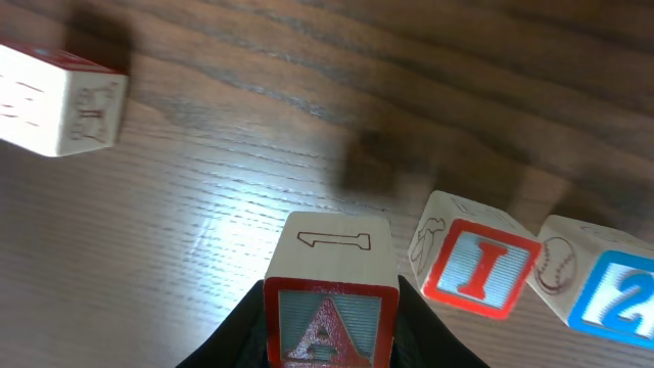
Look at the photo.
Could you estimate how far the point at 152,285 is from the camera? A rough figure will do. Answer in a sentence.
Its depth is about 15cm.
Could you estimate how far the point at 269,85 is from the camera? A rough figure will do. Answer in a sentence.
Its depth is about 13cm.
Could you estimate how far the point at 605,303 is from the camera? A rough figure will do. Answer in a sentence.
Its depth is about 10cm.
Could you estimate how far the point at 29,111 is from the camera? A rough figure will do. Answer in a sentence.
Its depth is about 10cm.
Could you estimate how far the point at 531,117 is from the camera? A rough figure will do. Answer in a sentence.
Its depth is about 12cm.
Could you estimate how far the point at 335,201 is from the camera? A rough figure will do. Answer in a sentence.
Its depth is about 13cm.
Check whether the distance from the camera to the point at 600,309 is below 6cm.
nope
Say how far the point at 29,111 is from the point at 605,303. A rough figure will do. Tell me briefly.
Approximately 19cm.
